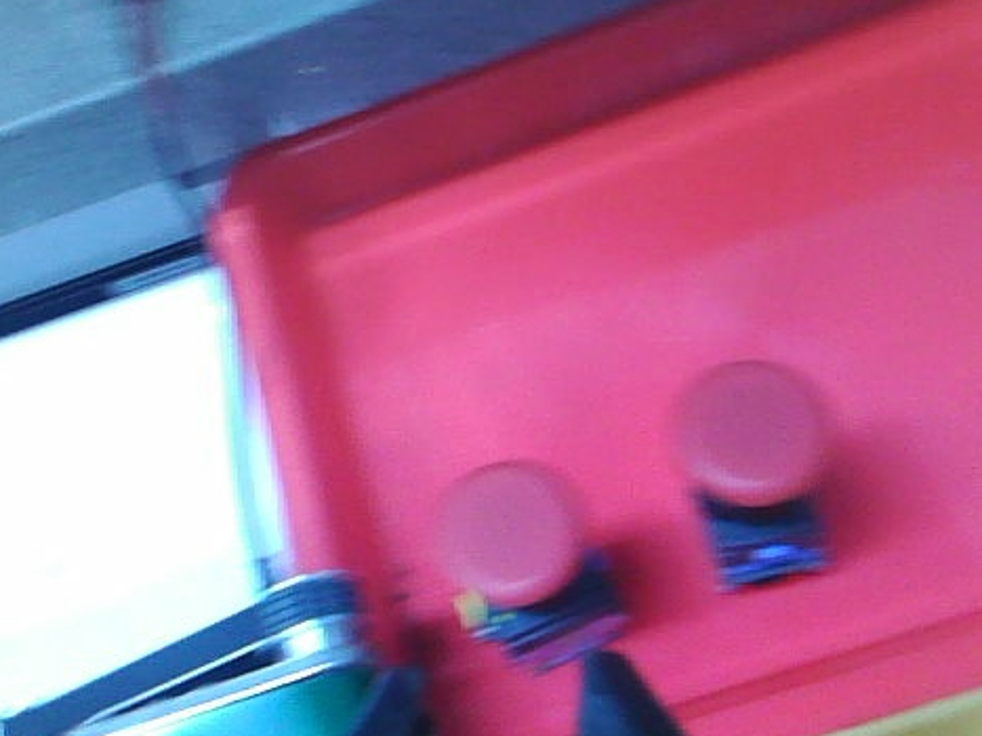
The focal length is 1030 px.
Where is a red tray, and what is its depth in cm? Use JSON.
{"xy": [913, 207], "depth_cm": 35.2}
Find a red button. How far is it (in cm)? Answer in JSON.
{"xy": [512, 543], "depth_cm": 24.9}
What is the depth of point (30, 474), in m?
0.383
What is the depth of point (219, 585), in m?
0.349
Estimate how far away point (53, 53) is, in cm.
32.7
